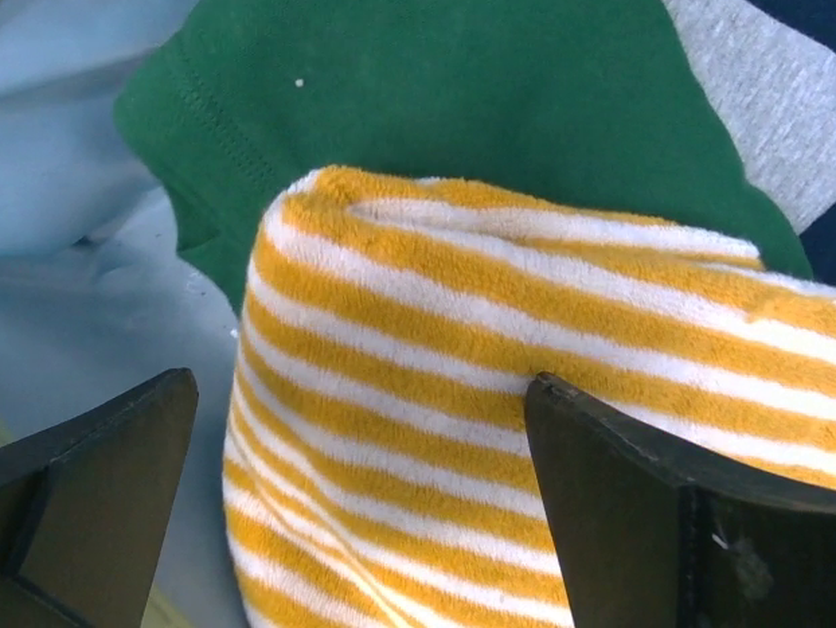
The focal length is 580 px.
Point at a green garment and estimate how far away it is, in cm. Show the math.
Position in the image: (518, 86)
Opposite edges: (136, 151), (716, 117)
Size in pixels = sqrt((716 - 136)^2 + (151 - 117)^2) = 581 px
True size: about 17.4 cm
Distance from the camera = focal length * true size / size in pixels = 580 * 17.4 / 581 = 17.4 cm
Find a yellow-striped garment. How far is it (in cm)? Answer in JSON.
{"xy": [438, 288], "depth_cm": 13.7}
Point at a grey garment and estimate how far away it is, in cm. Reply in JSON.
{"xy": [770, 75], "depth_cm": 19.1}
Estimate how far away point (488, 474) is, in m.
0.16
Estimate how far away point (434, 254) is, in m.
0.14
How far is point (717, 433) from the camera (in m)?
0.16
